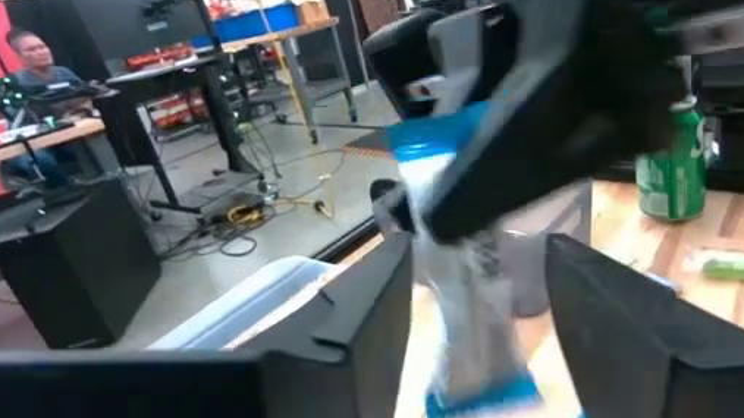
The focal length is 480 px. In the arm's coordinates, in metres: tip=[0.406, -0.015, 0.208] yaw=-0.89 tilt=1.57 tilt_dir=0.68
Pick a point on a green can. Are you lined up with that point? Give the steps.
Green can: at (669, 170)
Where the gripper would land if lowered straight down: (501, 395)
Offset right in the image ~ 0.200 m
Offset up in the image ~ 0.341 m
Image right, in the arm's axes = (cos(yaw), sin(yaw)) = (cos(-0.89), sin(-0.89)) = (0.629, -0.777)
Image up, in the arm's axes = (-sin(yaw), cos(yaw)) = (0.777, 0.629)
Move = offset right * image right + offset up * image up = 0.200 * (0.629, -0.777) + 0.341 * (0.777, 0.629) = (0.391, 0.059) m
Goal = tip + move = (0.406, -0.015) + (0.391, 0.059) = (0.797, 0.044) m
Distance to move = sqrt(0.391**2 + 0.059**2) = 0.395 m
Lined up (within 0.02 m)? 0.395 >= 0.02, so no
